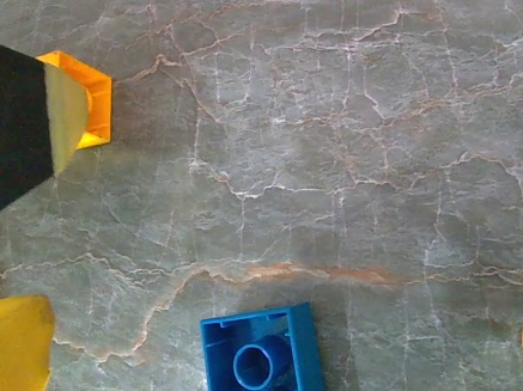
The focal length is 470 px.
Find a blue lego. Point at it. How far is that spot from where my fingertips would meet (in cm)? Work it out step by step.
Where the fingertips would meet: at (290, 319), depth ≈ 9.3 cm
Blue lego: at (266, 389), depth ≈ 15.0 cm
Forward = object depth - fingertip depth = 15.0 - 9.3 = 5.7 cm
Right of the fingertips ≈ -0.8 cm
Down from the fingertips ≈ 4.4 cm
Total distance = sqrt(forward^2 + right^2 + down^2) = sqrt(5.7^2 + (-0.8)^2 + 4.4^2) = 7.2 cm
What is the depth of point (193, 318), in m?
0.18
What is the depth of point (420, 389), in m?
0.14
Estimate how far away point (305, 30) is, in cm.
18.8
